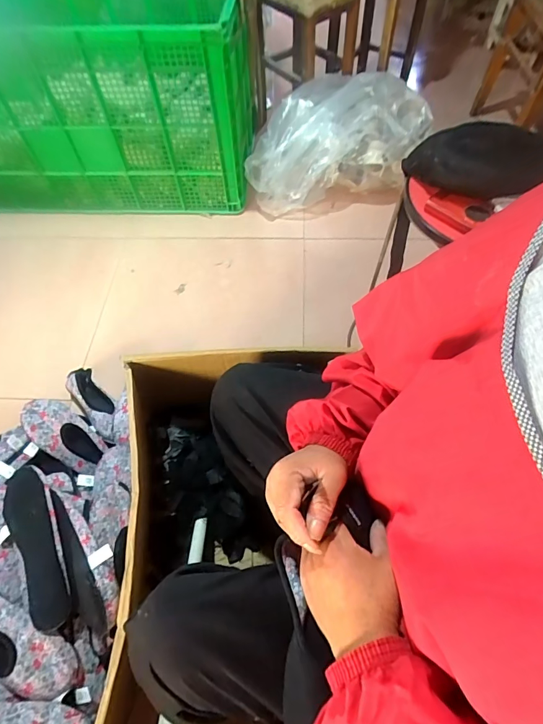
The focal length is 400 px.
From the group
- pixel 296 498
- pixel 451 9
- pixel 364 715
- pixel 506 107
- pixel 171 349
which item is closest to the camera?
pixel 364 715

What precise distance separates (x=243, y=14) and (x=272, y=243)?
57.9 centimetres

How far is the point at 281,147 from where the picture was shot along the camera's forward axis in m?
1.245

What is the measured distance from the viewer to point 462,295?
31.7cm

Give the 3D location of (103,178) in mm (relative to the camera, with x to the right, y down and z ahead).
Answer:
(-554, -605, 1330)

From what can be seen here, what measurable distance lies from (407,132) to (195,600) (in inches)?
54.07

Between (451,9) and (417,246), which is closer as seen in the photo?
(417,246)

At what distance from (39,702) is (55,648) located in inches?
2.82

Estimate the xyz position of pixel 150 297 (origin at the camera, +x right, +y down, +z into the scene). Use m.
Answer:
(-0.366, -0.195, 1.222)

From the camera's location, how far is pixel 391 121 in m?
1.286

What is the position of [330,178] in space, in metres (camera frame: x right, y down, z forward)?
(0.191, -0.592, 1.296)

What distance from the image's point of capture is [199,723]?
39.5 centimetres

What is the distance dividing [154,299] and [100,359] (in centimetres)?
23.9

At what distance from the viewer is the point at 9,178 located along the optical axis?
133.5 cm

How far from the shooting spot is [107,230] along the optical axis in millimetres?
1329

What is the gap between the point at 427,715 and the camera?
0.268 meters

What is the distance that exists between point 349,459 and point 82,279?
46.63 inches

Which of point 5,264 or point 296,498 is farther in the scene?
point 5,264

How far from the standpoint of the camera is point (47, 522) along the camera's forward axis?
26.12 inches

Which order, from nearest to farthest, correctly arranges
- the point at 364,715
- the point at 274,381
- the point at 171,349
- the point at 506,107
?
the point at 364,715
the point at 274,381
the point at 171,349
the point at 506,107

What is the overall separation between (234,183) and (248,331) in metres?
0.494

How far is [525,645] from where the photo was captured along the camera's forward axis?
0.663 feet

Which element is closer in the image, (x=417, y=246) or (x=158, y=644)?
(x=158, y=644)
